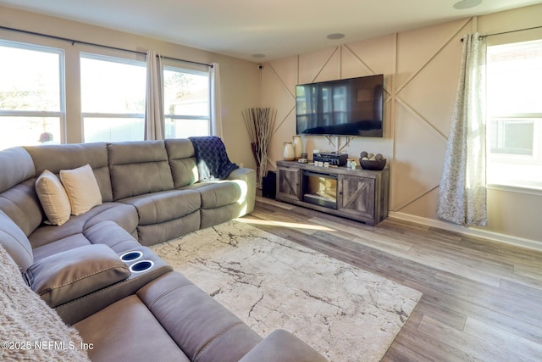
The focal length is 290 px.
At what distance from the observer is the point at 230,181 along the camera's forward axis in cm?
379

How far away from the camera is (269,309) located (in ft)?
6.61

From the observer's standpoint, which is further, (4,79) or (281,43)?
(281,43)

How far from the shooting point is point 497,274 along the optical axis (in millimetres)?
2518

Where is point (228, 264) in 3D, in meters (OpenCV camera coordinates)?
(-0.39, 0.76, 2.63)

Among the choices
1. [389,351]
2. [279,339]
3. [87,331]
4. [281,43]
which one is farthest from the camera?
[281,43]

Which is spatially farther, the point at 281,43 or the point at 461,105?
the point at 281,43

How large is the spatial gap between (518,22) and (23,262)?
4.47 metres

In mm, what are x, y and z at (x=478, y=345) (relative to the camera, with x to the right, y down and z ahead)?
(1219, 963, 1701)

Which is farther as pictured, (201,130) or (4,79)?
(201,130)

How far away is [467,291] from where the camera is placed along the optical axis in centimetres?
226

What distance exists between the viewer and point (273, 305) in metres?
2.05

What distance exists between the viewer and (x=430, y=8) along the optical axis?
9.80 ft

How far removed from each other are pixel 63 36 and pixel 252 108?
3030 millimetres

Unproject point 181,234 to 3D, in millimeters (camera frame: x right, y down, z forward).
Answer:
(-993, 593, 3225)

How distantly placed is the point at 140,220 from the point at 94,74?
2.23 metres

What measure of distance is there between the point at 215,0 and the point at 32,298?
2917 mm

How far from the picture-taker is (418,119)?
12.2 feet

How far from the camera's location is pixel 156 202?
2.96 metres

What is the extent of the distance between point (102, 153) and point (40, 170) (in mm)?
623

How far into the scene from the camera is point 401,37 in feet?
12.4

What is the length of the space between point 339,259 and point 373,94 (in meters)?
2.31

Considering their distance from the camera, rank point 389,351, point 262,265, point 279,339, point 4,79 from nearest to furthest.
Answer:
point 279,339 < point 389,351 < point 262,265 < point 4,79
